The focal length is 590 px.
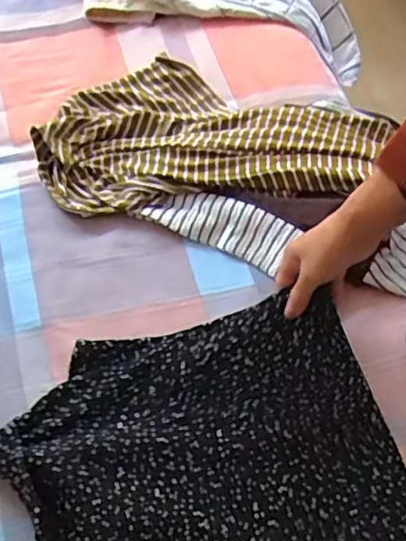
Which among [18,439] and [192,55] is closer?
[18,439]

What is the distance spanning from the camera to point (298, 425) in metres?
0.57

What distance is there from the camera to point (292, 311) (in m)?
0.58

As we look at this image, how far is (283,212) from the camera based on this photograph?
69.1 cm

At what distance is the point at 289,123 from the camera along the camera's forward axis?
0.75m

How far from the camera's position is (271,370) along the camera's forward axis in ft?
1.94

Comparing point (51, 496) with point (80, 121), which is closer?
point (51, 496)

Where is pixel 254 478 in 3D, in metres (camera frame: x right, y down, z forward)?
(0.050, 0.200, 0.556)

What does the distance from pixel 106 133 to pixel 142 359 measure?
0.33 m

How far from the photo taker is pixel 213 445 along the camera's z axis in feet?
1.87

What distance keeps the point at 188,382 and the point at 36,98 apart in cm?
48.0

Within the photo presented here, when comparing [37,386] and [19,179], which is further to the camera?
[19,179]

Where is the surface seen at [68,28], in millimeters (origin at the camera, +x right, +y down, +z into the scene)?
(-201, -364, 932)

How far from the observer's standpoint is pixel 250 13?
2.966ft

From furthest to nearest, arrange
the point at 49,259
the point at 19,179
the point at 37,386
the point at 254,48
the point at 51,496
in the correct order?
1. the point at 254,48
2. the point at 19,179
3. the point at 49,259
4. the point at 37,386
5. the point at 51,496

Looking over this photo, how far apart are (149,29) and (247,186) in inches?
13.85

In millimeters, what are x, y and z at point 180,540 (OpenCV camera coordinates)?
(-20, 241, 517)

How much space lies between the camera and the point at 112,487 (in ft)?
1.78

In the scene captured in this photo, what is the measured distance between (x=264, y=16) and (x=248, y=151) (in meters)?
0.29

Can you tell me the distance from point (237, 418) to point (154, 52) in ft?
1.88

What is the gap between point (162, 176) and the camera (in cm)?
72.9

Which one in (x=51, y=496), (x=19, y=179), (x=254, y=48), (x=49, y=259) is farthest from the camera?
(x=254, y=48)
